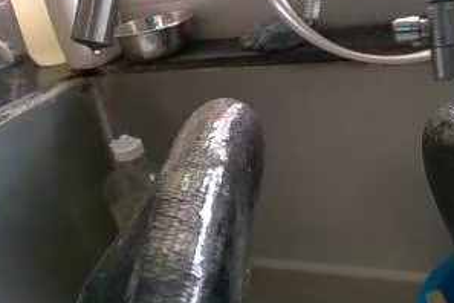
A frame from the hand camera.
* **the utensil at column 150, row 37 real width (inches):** 2.8
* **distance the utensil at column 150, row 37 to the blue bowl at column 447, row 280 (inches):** 14.0
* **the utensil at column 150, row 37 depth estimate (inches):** 23.7
